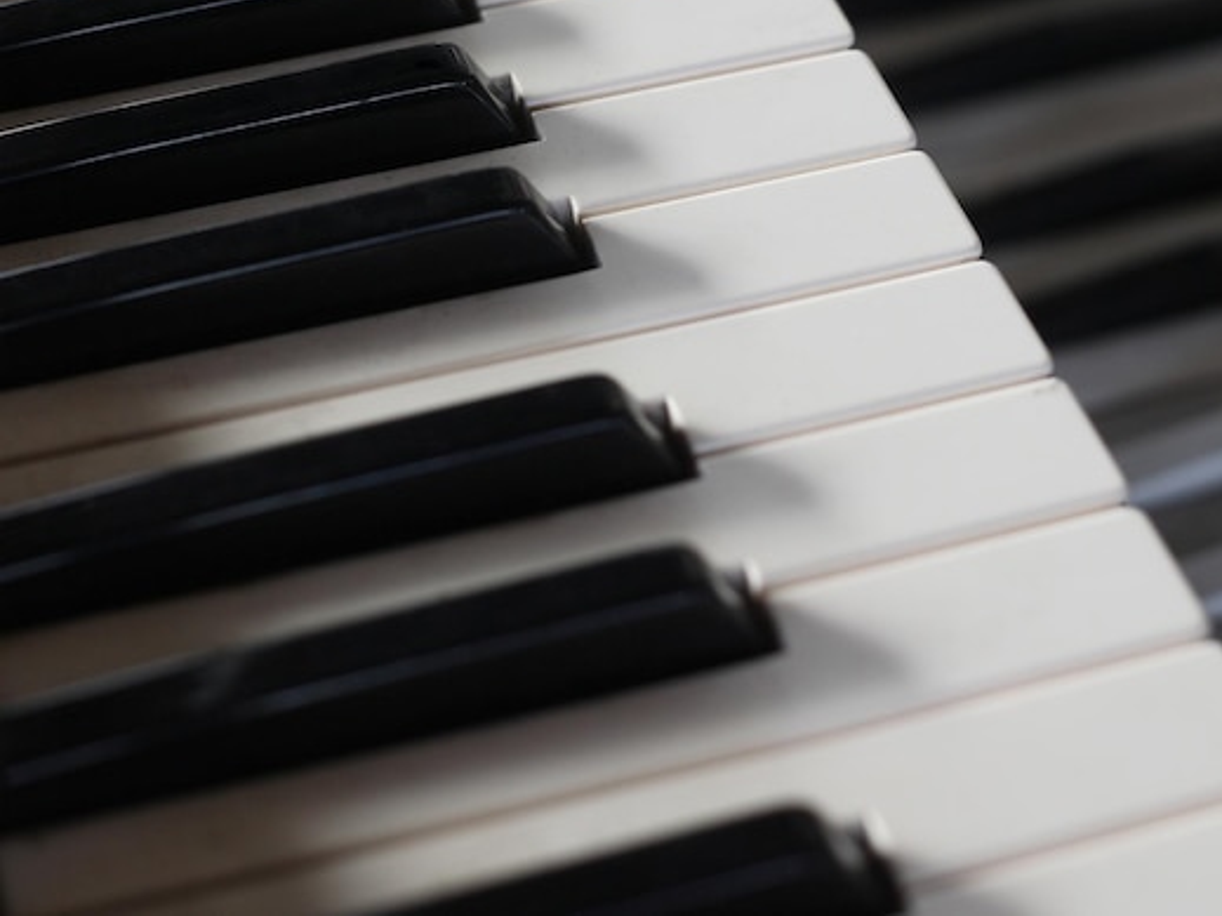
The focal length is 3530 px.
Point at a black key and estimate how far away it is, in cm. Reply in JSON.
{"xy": [707, 874], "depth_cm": 34.8}
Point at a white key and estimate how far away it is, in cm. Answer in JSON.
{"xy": [881, 768], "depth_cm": 36.1}
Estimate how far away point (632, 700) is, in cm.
36.8
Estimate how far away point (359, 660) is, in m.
0.365
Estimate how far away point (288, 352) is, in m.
0.401
